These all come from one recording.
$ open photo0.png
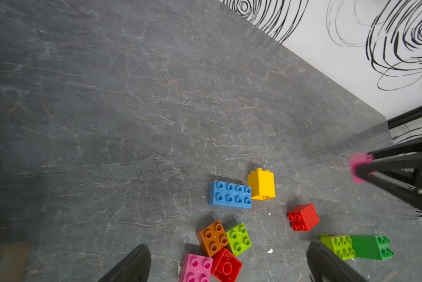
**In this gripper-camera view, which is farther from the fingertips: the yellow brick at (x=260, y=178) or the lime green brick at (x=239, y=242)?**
The yellow brick.

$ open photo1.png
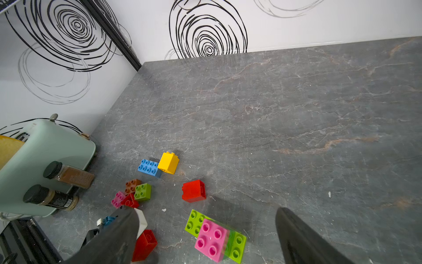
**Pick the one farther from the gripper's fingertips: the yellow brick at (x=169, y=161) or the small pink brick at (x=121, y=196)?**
The small pink brick.

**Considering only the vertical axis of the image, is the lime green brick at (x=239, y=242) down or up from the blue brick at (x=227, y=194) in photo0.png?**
Down.

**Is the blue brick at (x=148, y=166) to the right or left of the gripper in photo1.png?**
Left.

